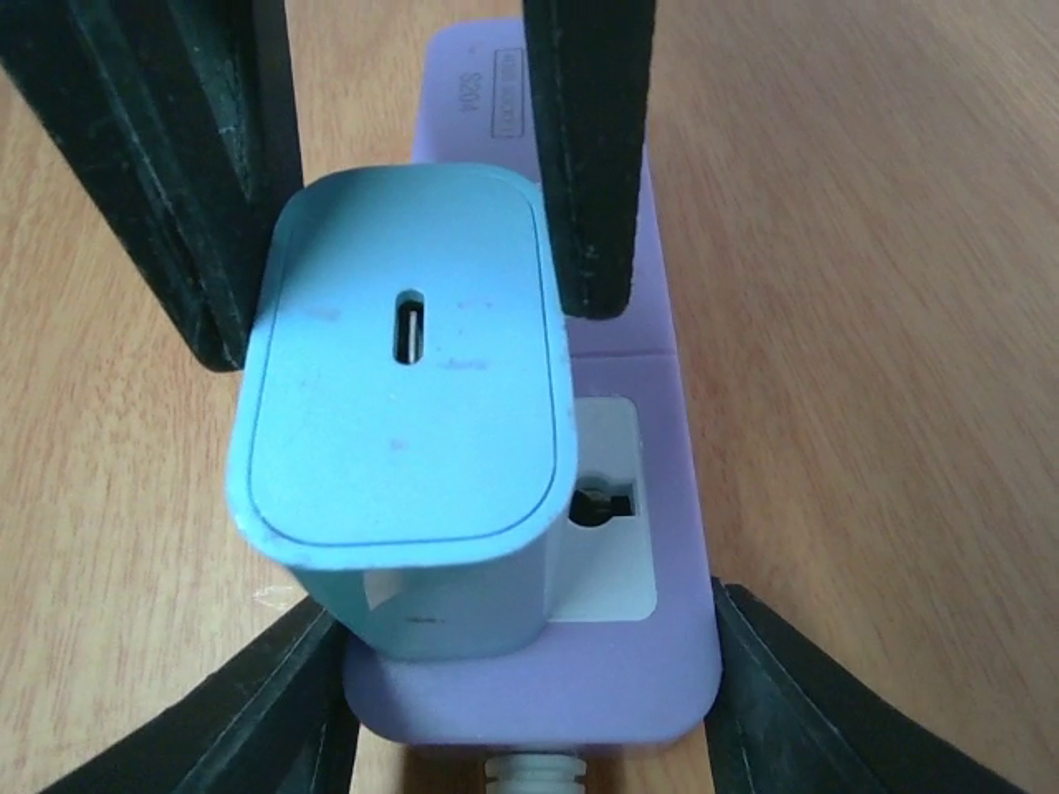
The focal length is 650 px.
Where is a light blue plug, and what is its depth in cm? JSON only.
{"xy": [402, 455], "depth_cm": 5.0}
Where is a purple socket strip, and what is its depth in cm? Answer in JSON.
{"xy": [634, 682], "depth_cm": 7.9}
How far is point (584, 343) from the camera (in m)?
0.106
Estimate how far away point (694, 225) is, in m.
0.160
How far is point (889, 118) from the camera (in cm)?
17.6
